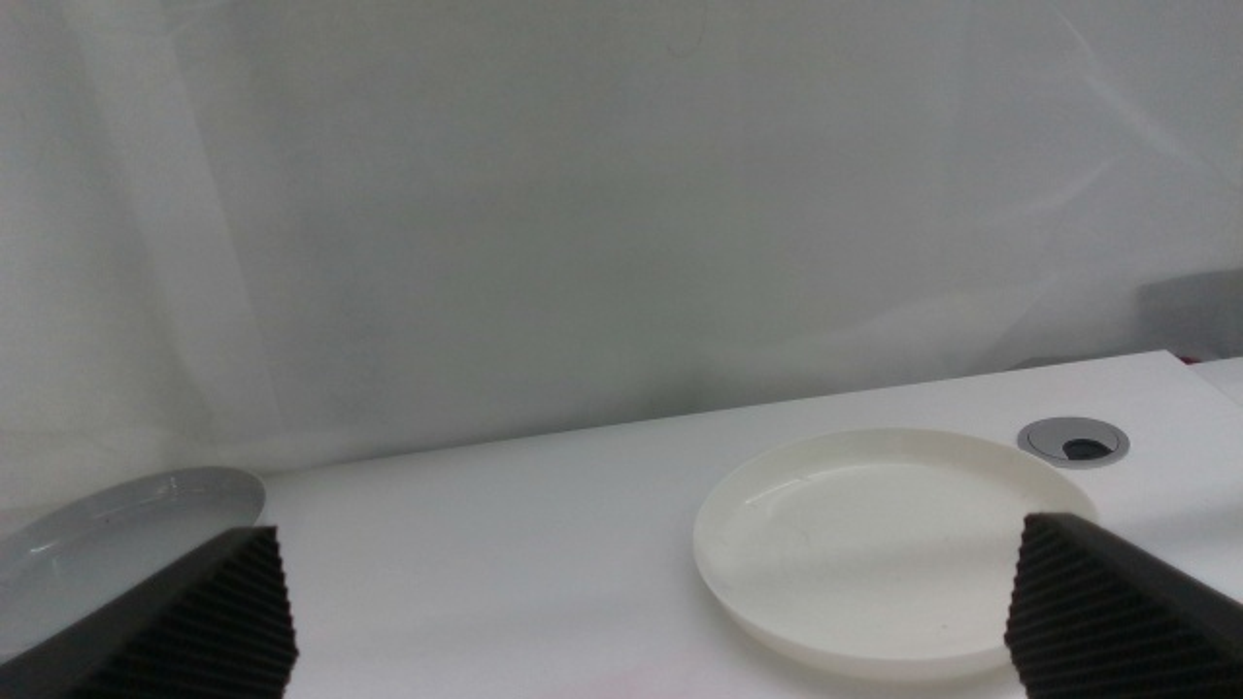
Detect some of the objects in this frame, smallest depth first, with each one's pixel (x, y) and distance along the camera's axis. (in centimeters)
white plate: [878, 554], 42.6 cm
white plate: [59, 569], 55.4 cm

